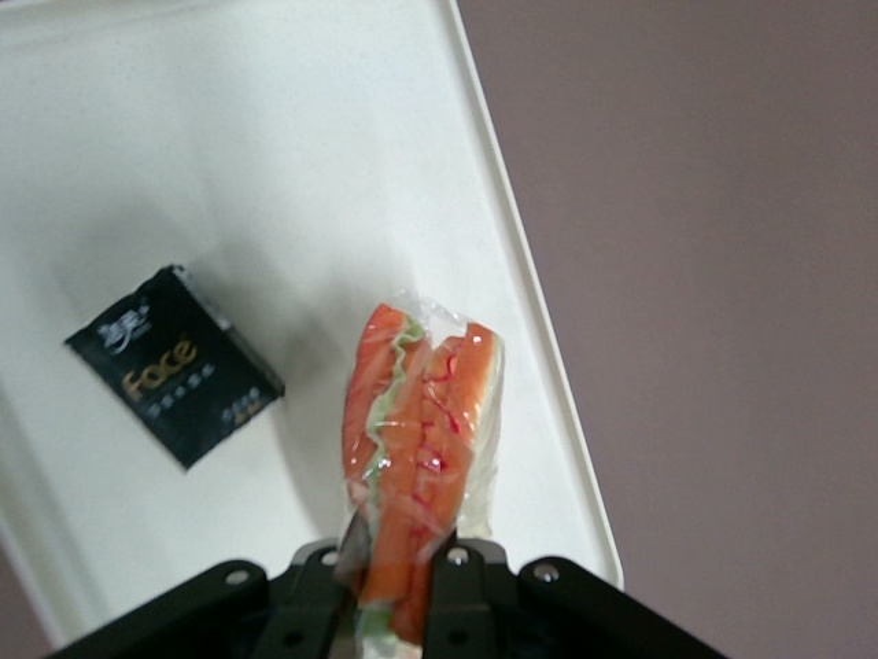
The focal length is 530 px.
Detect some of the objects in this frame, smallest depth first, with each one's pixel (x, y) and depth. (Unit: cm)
black tissue packet: [173, 359]; 21.7 cm
white plastic tray: [310, 164]; 24.8 cm

